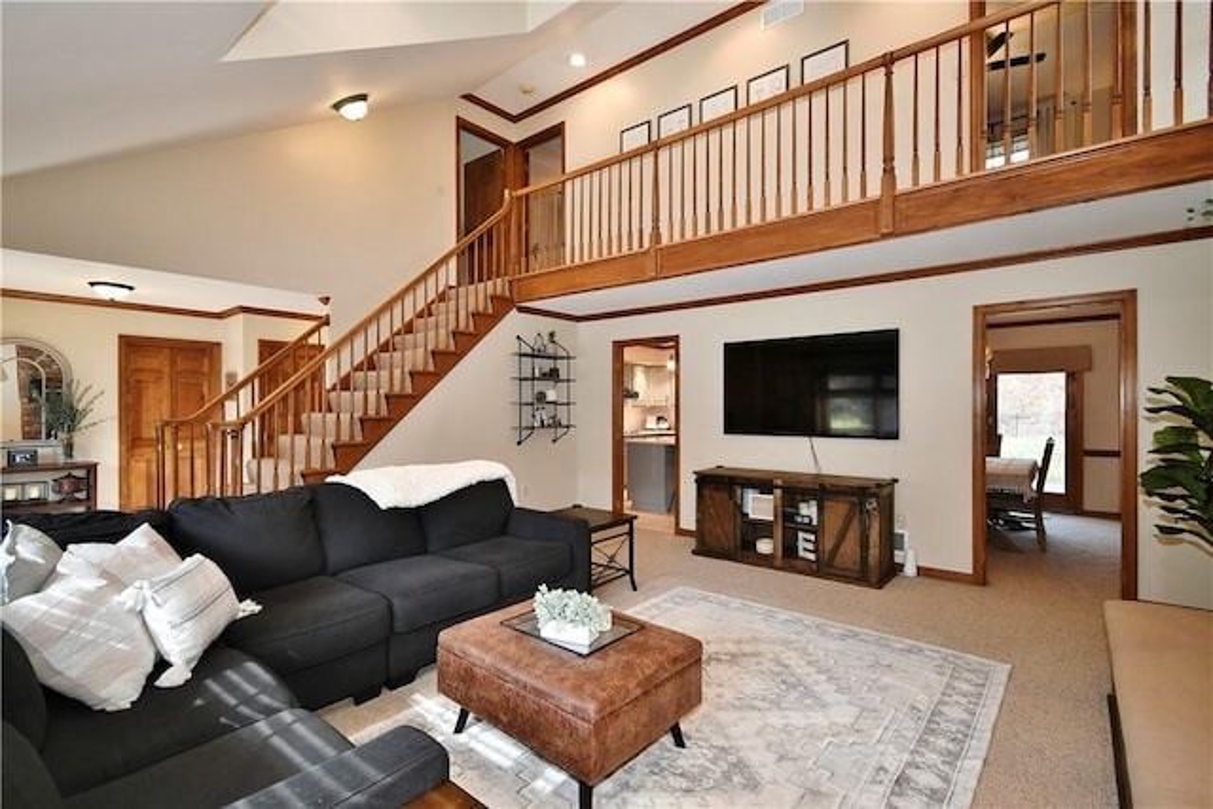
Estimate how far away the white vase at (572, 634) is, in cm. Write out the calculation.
Opposite edges: (537, 626), (599, 637)
Physical span ≈ 23.6 cm
Span in pixels = sqrt((599 - 537)^2 + (637 - 626)^2) = 63 px
Focal length ≈ 570 px
Depth = focal length * physical span / span in pixels = 570 * 23.6 / 63 = 213.5 cm
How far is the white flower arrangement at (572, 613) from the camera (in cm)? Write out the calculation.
Opposite edges: (533, 614), (612, 614)
Physical span ≈ 29.9 cm
Span in pixels = 612 - 533 = 79 px
Depth = focal length * physical span / span in pixels = 570 * 29.9 / 79 = 215.7 cm
